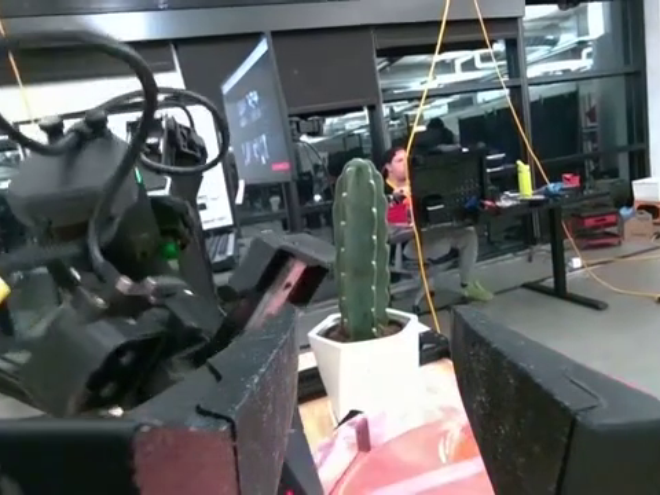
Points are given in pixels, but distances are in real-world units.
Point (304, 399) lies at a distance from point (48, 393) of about 0.5m.
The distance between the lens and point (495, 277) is 4.0m.
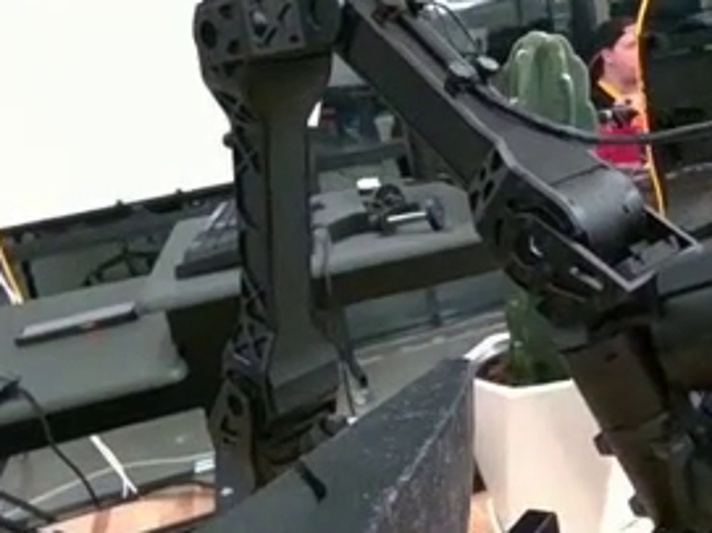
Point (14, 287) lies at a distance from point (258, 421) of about 3.0m.
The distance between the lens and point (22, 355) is 1.2m.
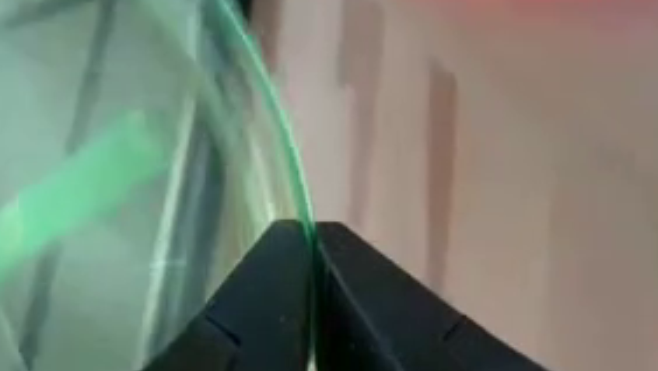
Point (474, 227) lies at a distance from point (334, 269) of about 0.3m.
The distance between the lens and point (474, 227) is 0.4m.
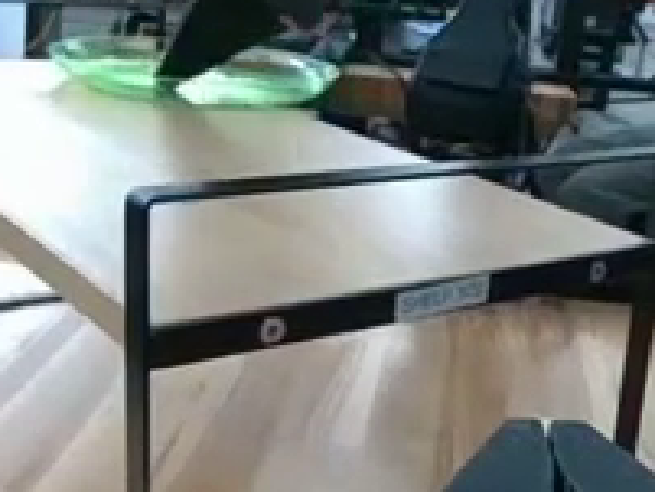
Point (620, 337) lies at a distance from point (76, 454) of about 0.4m.
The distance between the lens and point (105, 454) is 0.5m.
